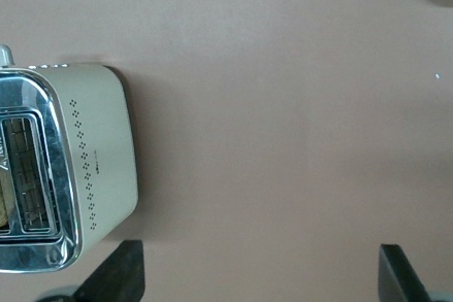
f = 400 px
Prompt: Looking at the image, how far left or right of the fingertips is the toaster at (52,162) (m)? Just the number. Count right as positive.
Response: -0.267

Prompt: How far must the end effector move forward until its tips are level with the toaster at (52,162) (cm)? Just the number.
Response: 30.2

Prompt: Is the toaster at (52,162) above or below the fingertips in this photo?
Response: above

